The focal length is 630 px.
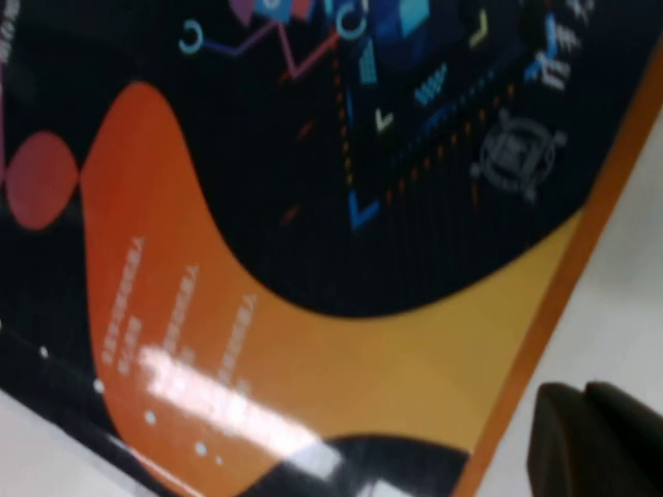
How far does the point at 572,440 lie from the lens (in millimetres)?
93

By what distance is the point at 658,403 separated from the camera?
15.7 centimetres

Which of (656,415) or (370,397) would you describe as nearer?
(656,415)

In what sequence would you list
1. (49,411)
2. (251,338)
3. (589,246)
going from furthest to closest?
(49,411) > (251,338) > (589,246)

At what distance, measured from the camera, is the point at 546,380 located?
6.54 inches

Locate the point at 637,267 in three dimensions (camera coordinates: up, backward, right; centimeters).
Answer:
(-0.1, -15.6, 7.6)

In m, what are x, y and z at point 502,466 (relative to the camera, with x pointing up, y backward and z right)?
(-0.055, -0.171, 0.047)

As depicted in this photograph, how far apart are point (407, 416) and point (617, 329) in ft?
0.19

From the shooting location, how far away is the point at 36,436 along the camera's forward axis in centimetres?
22.2

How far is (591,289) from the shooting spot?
0.526ft

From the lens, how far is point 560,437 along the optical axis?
97mm

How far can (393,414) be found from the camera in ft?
0.50

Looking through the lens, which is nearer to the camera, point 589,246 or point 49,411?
point 589,246

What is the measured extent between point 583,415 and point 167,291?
114 millimetres

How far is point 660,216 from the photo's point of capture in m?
0.15

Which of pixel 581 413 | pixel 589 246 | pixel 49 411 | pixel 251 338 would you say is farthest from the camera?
pixel 49 411

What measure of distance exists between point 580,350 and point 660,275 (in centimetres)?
2.6

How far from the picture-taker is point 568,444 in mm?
93

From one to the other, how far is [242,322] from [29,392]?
0.09m

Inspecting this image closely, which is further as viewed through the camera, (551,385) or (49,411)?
(49,411)

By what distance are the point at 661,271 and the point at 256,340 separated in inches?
4.02

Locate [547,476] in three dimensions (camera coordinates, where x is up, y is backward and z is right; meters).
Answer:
(-0.036, -0.106, 0.037)
